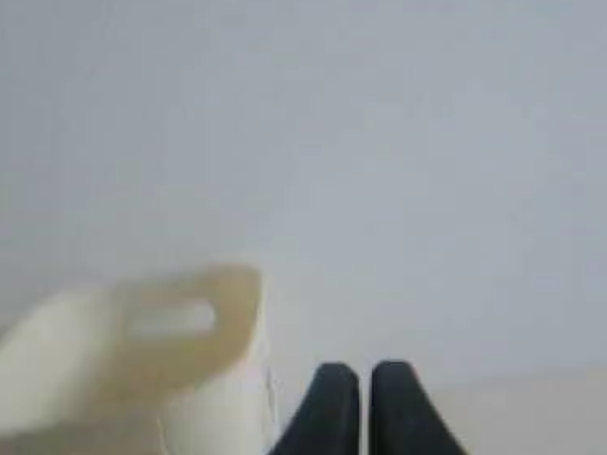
How does the arm need to move the fingertips, in the gripper frame, to reach the circle bin located at x=118, y=416? -> 13.3 cm left, 18.6 cm down and 26.4 cm forward in the hand's frame.
